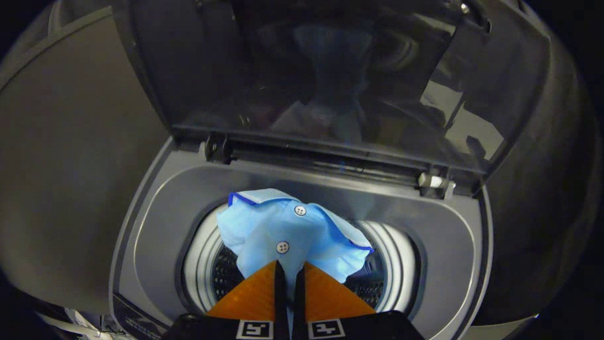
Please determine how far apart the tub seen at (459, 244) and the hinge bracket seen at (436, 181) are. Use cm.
Roughly 8.2 cm in a straight line.
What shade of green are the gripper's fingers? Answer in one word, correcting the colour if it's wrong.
Orange
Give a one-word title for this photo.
Laundry
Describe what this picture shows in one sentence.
A gripper with orange fingers holds a light blue buttoned garment with dark blue trim over the open drum of a grey top-loading washing machine.
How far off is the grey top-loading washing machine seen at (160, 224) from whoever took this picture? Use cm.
Roughly 20.4 cm.
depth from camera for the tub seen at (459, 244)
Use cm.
Approximately 16.9 cm.
